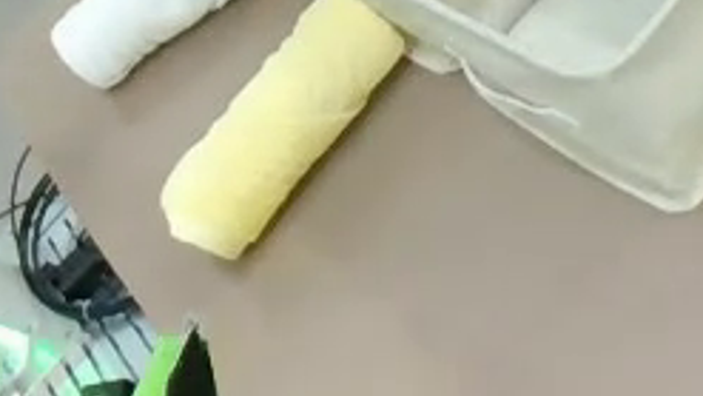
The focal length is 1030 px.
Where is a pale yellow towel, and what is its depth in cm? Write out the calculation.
Position in the image: (243, 172)
Opposite edges: (237, 94), (317, 159)
Apparent span = √((317 − 237)² + (159 − 94)²) = 103 px
Actual span ≈ 7.5 cm
Distance from the camera = focal length × actual span / apparent span = 1030 × 7.5 / 103 = 75.0 cm
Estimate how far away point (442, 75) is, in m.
0.774
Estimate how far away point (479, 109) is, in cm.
73.7
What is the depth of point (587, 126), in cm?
57.8
